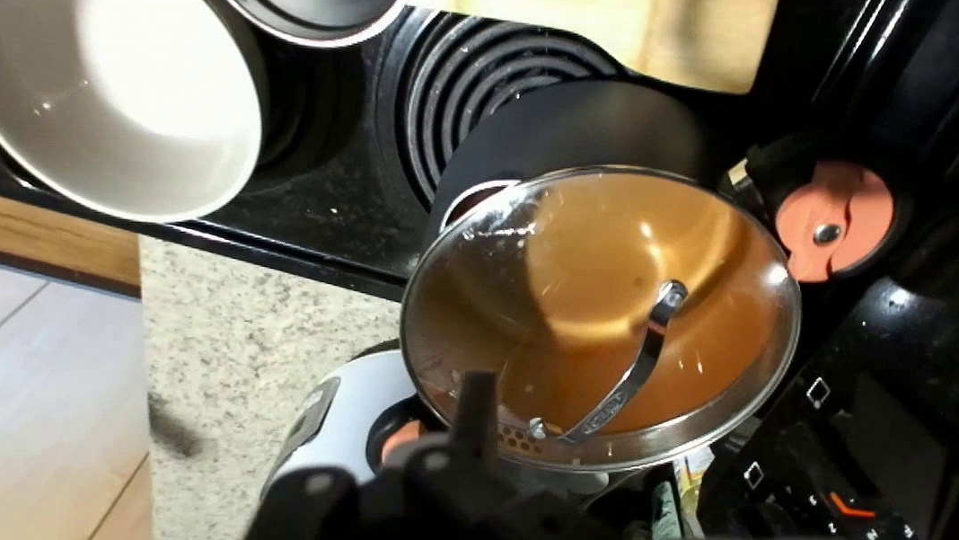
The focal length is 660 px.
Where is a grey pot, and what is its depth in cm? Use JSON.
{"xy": [579, 125], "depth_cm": 35.5}
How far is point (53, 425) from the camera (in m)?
1.318
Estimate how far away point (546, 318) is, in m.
0.483
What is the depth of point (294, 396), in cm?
66.4
